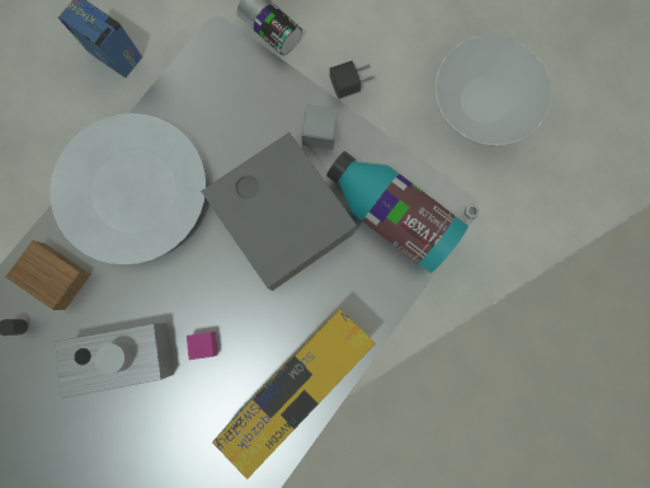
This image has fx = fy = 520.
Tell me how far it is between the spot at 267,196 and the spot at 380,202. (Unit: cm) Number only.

10.2

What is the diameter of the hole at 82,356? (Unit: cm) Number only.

1.5

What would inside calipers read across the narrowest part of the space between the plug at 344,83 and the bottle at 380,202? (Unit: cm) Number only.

6.5

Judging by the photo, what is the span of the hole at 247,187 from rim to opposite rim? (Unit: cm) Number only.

2.2

